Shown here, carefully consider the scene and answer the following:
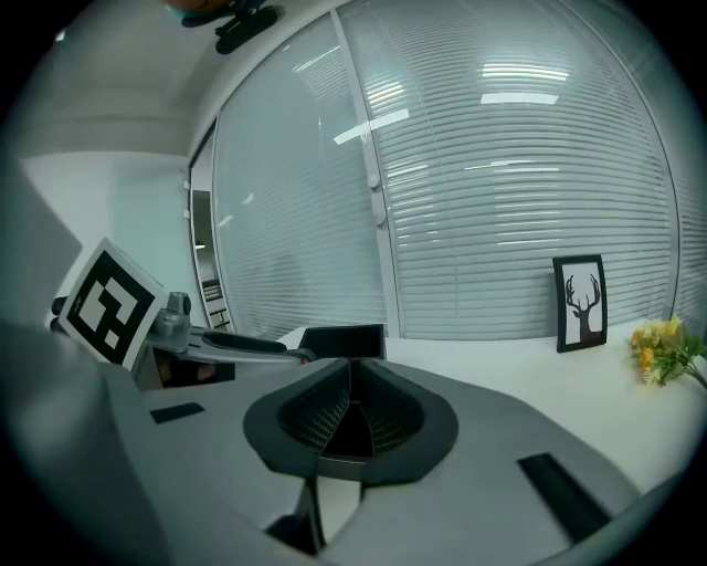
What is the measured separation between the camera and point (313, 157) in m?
0.485

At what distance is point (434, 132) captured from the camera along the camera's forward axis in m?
0.315

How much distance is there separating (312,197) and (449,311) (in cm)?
54.0

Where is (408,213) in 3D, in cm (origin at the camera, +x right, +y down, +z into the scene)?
(13.5, -16.6, 39.6)

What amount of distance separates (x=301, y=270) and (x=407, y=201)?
42.7cm

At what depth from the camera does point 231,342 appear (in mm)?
156

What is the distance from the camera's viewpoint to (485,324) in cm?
35.4

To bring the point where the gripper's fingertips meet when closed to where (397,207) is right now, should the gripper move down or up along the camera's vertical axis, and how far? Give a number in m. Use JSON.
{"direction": "up", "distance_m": 0.240}

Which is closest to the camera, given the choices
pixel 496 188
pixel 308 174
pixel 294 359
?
pixel 294 359

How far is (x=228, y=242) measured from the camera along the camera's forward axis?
33.50 inches

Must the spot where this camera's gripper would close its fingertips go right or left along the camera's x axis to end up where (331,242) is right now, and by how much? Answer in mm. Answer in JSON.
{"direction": "left", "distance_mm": 65}

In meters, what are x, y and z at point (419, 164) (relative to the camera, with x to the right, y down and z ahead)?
(0.162, -0.289, 0.355)

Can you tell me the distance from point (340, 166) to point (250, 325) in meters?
0.978

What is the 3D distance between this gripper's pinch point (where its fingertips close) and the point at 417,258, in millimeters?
361

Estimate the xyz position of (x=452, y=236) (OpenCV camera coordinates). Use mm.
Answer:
(233, -104, 359)

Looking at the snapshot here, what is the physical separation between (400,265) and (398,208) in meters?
0.150

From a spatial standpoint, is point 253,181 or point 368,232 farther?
point 253,181

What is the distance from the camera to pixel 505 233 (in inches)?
11.76

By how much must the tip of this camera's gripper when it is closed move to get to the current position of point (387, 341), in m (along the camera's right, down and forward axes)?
(0.099, 0.122, 0.346)

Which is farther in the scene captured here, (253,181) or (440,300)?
(253,181)

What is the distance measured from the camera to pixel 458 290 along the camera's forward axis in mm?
374

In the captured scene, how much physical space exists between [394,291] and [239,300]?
953mm

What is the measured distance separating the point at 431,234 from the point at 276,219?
1.865ft

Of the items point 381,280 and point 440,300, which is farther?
point 381,280

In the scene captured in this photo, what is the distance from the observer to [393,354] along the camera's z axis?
0.386 m

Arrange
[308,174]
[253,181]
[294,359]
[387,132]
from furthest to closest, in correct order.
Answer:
[253,181] > [308,174] > [387,132] > [294,359]

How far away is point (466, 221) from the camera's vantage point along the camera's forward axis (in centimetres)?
33.7
